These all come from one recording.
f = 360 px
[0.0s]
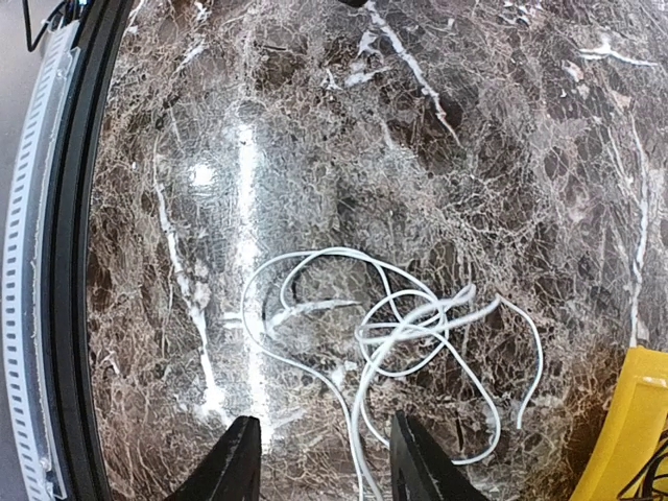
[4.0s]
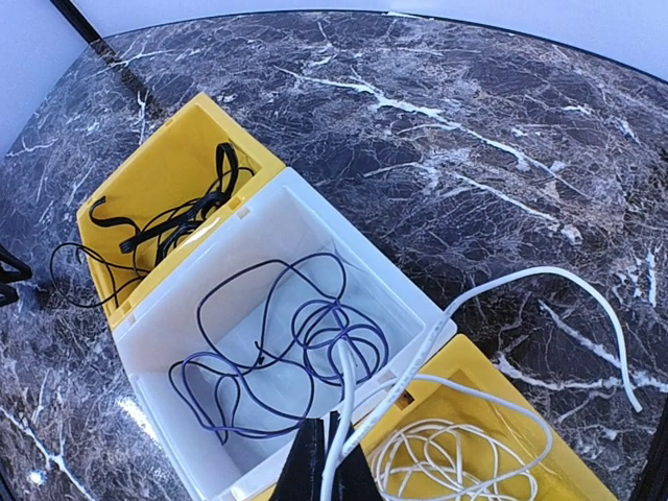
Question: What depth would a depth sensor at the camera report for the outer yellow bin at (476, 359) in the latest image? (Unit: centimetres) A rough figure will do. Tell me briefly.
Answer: It's roughly 13 centimeters from the lens.

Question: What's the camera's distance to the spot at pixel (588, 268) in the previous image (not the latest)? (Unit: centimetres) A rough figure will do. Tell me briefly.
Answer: Maybe 15 centimeters.

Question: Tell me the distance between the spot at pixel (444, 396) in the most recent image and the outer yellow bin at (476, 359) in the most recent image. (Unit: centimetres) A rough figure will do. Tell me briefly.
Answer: The distance is about 8 centimeters.

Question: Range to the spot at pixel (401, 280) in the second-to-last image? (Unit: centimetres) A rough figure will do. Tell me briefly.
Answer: It's about 17 centimeters away.

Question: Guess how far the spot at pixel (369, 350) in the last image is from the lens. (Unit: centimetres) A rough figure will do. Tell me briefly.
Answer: The spot at pixel (369, 350) in the last image sits about 21 centimeters away.

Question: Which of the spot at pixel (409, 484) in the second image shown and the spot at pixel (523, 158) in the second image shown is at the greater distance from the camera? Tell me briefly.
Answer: The spot at pixel (523, 158) in the second image shown is more distant.

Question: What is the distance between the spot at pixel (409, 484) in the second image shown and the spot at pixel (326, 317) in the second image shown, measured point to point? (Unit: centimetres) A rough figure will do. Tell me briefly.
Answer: I'd say 12 centimeters.

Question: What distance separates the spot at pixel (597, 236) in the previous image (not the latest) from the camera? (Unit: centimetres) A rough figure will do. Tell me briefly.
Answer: Depth: 15 centimeters.

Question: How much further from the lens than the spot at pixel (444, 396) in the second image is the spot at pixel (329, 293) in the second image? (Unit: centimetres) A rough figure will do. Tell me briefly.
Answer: About 5 centimeters further away.

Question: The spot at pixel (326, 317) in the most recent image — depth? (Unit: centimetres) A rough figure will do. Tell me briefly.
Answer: About 23 centimeters from the camera.

